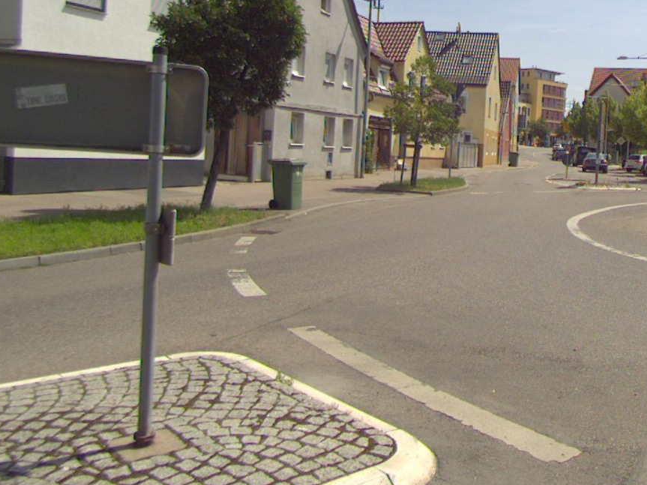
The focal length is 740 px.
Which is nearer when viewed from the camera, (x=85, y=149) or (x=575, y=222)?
(x=85, y=149)

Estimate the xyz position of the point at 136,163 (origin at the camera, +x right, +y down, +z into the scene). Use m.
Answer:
(-0.81, -0.34, 3.45)

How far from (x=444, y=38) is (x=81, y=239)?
45128 mm

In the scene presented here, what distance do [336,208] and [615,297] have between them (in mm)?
9464

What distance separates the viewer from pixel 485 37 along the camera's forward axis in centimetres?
5077

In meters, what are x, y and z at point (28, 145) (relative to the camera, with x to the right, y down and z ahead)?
(-1.25, -0.41, 3.44)

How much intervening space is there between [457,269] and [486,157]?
4495 cm

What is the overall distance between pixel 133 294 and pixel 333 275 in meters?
2.10

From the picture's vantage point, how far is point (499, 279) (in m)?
8.22

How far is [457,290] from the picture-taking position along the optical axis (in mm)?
7616

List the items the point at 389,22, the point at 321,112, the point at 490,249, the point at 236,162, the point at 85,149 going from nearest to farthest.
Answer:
the point at 85,149 < the point at 490,249 < the point at 236,162 < the point at 321,112 < the point at 389,22

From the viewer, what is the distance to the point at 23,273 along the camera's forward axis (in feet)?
28.5

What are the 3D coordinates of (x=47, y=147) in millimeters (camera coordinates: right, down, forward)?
(-1149, -399, 3371)

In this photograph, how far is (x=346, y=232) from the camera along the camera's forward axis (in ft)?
40.6

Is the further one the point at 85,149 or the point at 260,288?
the point at 260,288

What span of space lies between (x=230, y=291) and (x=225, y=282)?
367mm

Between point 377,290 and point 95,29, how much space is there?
516 inches

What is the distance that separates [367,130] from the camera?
107ft

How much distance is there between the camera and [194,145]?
3.56 m

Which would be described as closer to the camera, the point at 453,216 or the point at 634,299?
the point at 634,299

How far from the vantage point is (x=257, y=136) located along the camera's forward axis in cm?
2432

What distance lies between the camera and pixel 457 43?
50.9 m

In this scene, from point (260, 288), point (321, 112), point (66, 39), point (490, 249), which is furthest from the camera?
point (321, 112)
